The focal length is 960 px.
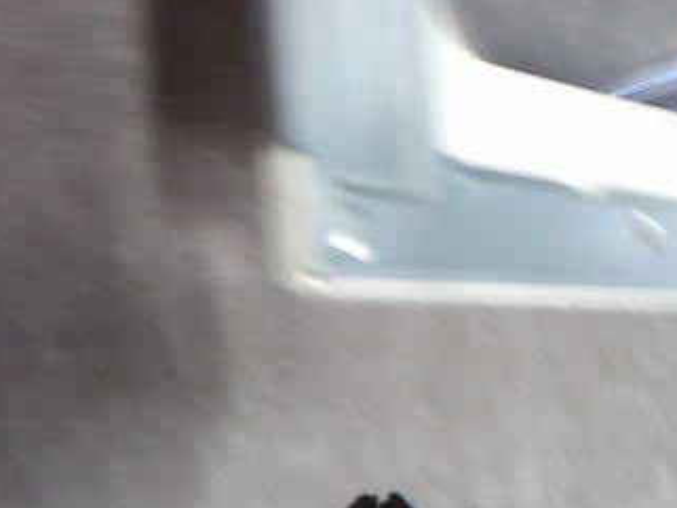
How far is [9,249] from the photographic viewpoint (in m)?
0.155

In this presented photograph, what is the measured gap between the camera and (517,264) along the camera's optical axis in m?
0.161

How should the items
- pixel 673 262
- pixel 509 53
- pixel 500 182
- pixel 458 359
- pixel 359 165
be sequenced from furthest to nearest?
pixel 509 53 → pixel 458 359 → pixel 673 262 → pixel 500 182 → pixel 359 165

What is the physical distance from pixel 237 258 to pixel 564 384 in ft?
0.332

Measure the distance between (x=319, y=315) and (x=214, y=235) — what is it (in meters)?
0.028

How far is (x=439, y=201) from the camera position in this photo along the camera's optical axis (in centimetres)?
15.2

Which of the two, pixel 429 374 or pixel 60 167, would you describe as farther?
pixel 429 374

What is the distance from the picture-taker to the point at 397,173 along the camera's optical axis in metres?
0.146

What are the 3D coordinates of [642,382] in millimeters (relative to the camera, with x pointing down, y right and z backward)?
(36, 85, -262)

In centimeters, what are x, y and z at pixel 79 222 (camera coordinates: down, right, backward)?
(-0.5, -4.3, -16.4)

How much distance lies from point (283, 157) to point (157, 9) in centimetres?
5.9

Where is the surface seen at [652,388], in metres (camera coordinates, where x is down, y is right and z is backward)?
(0.038, 0.089, -0.265)

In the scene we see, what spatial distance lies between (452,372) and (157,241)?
3.05 inches

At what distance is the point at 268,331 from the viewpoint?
18.5cm

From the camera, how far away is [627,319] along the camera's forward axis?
26.1 centimetres

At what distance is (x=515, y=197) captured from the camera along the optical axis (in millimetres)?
164

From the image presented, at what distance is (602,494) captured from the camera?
0.244 m

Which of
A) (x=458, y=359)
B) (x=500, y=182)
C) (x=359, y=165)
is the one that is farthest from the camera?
(x=458, y=359)

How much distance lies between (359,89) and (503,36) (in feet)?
0.355

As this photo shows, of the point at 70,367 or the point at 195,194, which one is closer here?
the point at 70,367

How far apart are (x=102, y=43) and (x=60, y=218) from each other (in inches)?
1.27

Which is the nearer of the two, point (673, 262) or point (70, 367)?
point (70, 367)

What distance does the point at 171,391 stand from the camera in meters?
0.170
